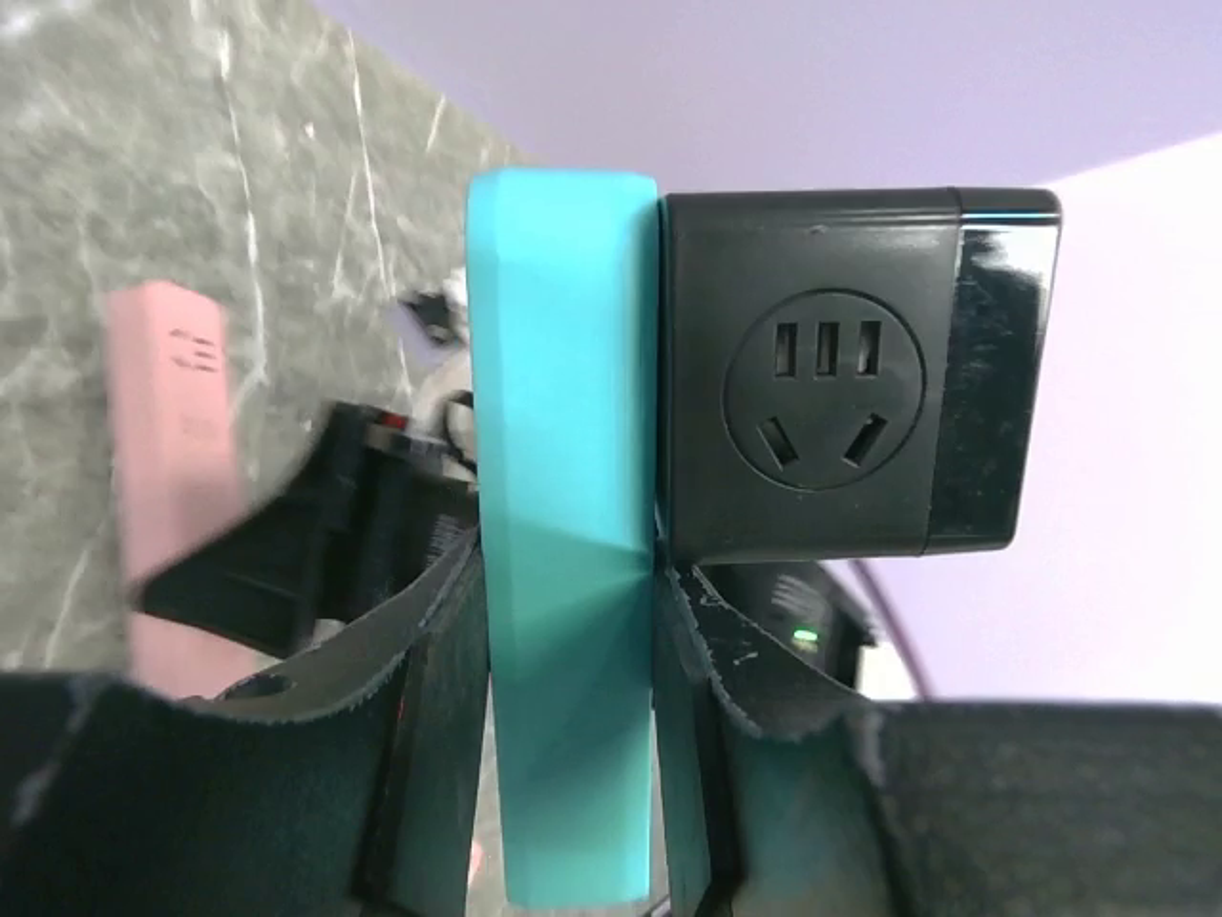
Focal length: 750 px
Query: Would the pink power strip need a longer hook than the black cube adapter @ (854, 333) to pull it in to the camera?
(a) yes
(b) no
Result: (a)
Query: A tight bounding box around the pink power strip must grow to also include the black cube adapter. Which side edge has to be pushed outward, the left or right one?
(a) left
(b) right
Result: (b)
Query: If both were identical tools, which would look larger to this wrist camera, the pink power strip or the black cube adapter?
(a) the black cube adapter
(b) the pink power strip
Result: (a)
Query: If someone pokes the left side of the pink power strip from the camera's perspective, does it slide farther or closer with respect to the black cube adapter?
(a) closer
(b) farther
Result: (a)
